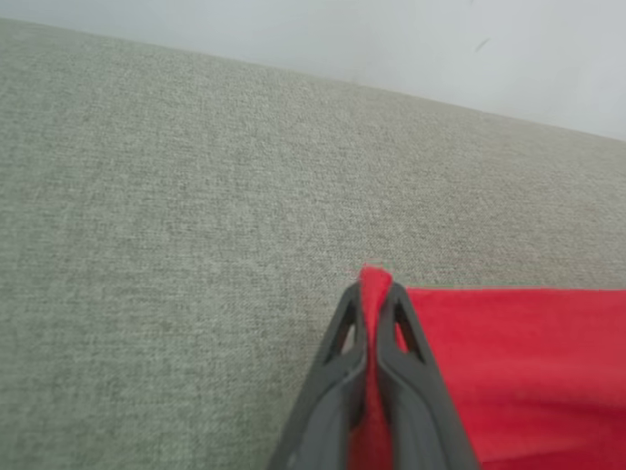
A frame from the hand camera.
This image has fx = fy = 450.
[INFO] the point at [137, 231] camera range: 14 cm
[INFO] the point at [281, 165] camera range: 19 cm
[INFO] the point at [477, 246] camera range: 18 cm
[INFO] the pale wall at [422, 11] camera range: 40 cm
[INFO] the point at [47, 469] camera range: 9 cm
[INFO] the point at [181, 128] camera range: 19 cm
